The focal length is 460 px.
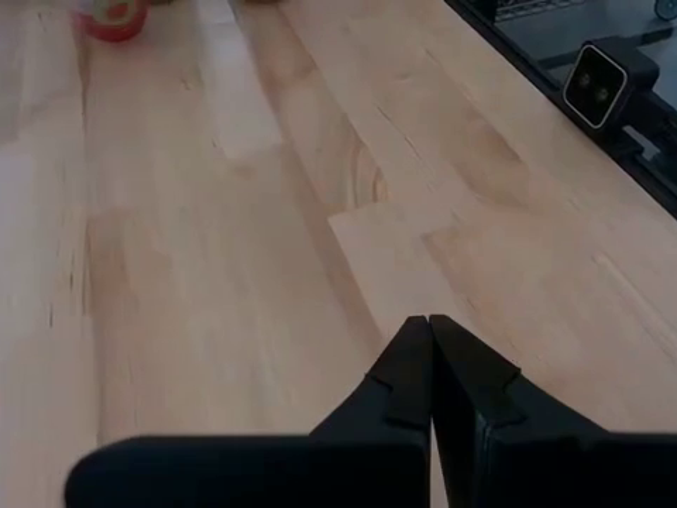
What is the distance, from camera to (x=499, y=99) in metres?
0.34

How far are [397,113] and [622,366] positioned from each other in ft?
0.75

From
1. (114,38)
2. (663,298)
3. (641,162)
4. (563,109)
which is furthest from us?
(114,38)

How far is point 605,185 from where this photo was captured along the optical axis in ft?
0.92

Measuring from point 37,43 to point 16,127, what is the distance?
127mm

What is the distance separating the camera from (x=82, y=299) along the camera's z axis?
0.870 feet

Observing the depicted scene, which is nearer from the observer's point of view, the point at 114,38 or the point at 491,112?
the point at 491,112

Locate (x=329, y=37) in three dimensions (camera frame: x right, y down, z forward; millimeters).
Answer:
(-7, -195, 414)

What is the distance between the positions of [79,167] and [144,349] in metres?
0.16

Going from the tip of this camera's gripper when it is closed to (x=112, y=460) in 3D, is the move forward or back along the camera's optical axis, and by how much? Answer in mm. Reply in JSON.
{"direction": "back", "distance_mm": 72}

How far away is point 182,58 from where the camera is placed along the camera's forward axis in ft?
1.34

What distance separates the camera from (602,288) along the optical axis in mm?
238

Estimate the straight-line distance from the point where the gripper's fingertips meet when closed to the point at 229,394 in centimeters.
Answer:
14.5

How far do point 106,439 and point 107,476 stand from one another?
21.2 cm

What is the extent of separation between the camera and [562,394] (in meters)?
0.21

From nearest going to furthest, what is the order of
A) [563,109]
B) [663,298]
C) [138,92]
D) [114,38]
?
[663,298]
[563,109]
[138,92]
[114,38]

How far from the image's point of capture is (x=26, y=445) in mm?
219

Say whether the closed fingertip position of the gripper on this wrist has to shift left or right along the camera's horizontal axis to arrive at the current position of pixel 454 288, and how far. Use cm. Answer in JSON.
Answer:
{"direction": "right", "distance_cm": 4.4}

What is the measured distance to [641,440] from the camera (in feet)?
0.11

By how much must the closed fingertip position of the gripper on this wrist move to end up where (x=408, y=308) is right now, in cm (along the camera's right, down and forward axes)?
(1.8, 0.9, 13.5)

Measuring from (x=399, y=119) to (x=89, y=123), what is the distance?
9.24 inches

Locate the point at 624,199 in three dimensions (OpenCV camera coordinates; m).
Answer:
(0.181, -0.035, 0.274)

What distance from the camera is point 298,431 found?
0.21 metres

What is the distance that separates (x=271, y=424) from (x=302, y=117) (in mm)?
224

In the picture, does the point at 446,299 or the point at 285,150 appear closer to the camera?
the point at 446,299

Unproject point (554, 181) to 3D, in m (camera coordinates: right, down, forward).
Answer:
(0.142, -0.048, 0.288)

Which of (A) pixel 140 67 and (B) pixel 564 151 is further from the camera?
(A) pixel 140 67
